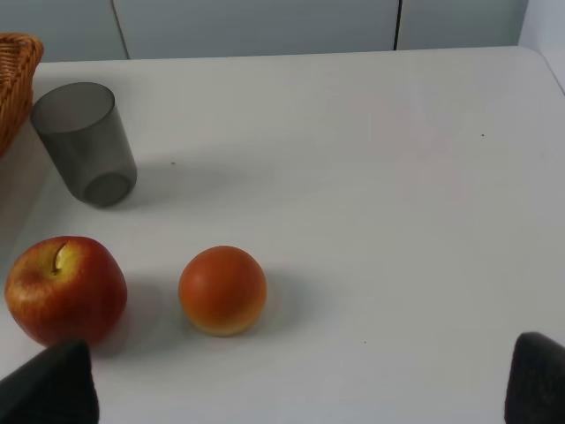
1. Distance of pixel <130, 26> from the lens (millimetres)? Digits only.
735
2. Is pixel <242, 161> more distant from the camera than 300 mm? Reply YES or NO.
YES
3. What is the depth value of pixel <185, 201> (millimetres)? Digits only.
512
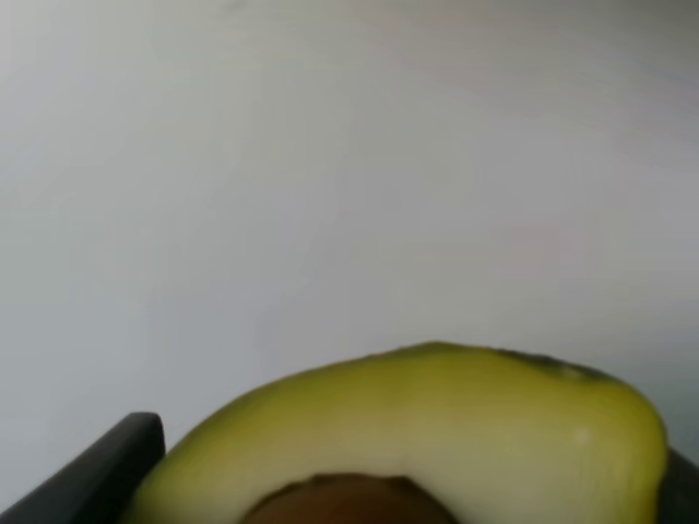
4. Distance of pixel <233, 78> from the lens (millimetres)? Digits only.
143
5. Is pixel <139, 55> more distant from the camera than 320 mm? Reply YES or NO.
NO
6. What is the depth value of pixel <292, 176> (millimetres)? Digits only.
152
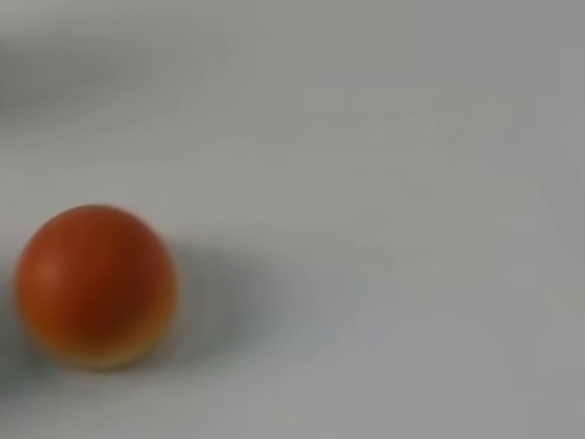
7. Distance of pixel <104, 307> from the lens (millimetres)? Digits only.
403
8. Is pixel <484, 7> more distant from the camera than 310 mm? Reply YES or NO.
YES
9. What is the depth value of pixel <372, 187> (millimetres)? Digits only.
488
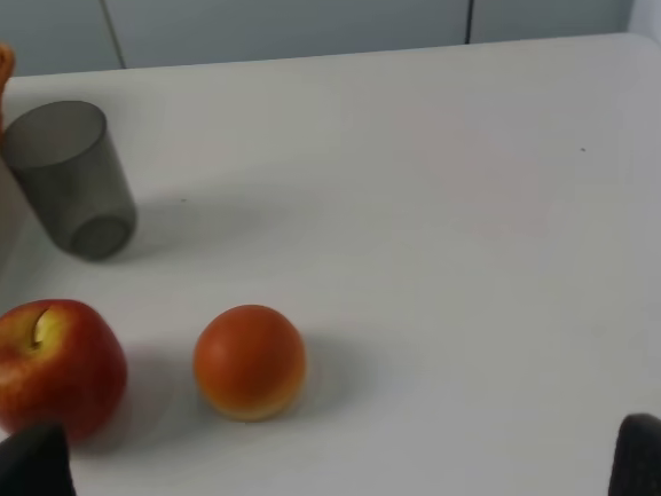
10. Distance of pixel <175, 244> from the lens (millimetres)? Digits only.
520
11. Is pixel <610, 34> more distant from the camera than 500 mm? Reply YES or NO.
YES
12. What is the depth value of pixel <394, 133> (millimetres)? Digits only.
593
